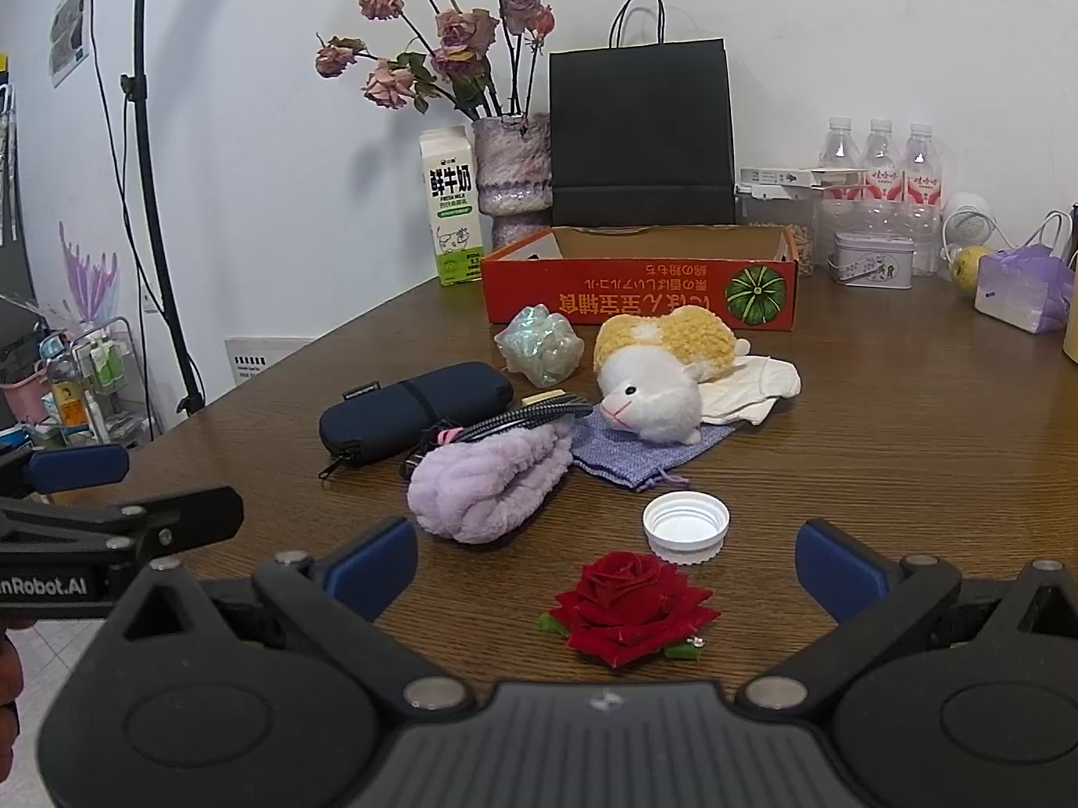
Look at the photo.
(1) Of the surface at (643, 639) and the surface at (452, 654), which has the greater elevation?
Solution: surface at (643, 639)
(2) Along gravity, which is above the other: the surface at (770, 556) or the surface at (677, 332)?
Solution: surface at (677, 332)
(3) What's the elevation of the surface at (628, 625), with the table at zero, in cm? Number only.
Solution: 2.7
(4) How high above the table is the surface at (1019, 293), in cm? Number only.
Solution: 4.0
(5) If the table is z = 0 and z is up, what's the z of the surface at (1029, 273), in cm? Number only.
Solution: 6.4
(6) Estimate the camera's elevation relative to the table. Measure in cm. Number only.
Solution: 18.6
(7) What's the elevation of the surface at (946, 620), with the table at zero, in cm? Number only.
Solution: 11.9
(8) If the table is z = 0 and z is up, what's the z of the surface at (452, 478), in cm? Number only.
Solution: 4.2
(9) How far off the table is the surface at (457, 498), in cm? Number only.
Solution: 3.6
